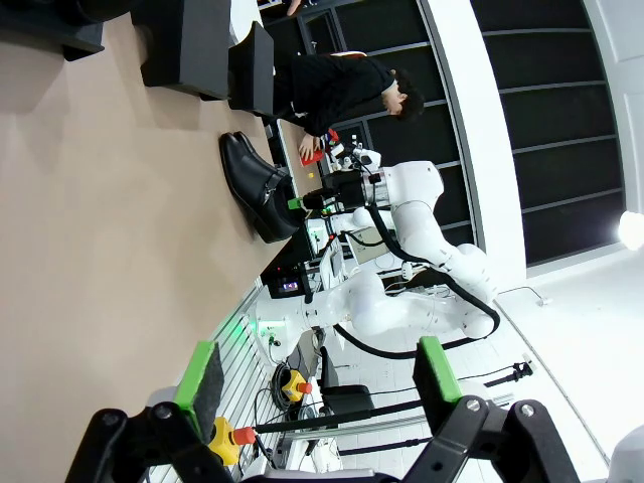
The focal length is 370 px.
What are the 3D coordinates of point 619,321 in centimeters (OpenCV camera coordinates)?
(307.6, 76.9, 281.5)

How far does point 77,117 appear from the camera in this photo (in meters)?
0.325

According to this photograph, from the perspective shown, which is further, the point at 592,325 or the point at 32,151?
the point at 592,325

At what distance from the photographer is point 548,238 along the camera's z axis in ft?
13.902

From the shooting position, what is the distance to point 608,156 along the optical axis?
374.6cm

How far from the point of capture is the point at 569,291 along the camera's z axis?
146.45 inches

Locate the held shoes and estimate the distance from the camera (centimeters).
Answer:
(253, 181), 75.5 centimeters

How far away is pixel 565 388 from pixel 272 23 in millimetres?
5078

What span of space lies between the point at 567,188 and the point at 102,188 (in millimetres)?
5074

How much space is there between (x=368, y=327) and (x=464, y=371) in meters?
2.734

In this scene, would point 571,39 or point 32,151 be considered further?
point 571,39

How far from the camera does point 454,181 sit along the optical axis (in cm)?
445.2

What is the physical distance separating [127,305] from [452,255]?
649 mm

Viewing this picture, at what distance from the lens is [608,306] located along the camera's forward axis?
3.119 m

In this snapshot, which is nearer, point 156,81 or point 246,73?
point 156,81

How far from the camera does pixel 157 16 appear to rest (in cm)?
44.7

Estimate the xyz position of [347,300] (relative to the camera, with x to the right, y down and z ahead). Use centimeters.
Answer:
(7.5, 15.4, 104.5)

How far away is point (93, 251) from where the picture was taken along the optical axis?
33.0 cm
